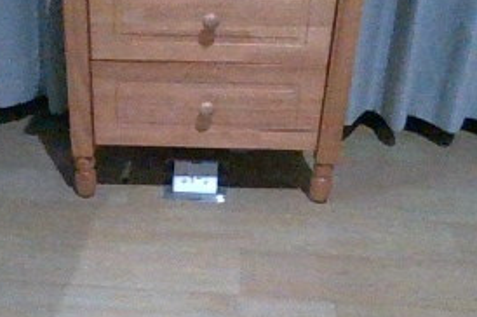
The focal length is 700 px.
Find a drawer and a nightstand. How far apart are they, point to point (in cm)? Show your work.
Drawer: pixel (154, 13), depth: about 107.4 cm
Nightstand: pixel (211, 0), depth: about 105.9 cm
Difference in the image plane: about 8.9 cm
Depth difference = 107.4 - 105.9 = 1.5 cm
Straight-line distance = sqrt(difference in the image plane^2 + depth difference^2) = sqrt(8.9^2 + 1.5^2) = 9.0 cm
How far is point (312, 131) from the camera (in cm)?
116.0
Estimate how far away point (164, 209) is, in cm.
121.9
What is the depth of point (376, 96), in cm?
143.5
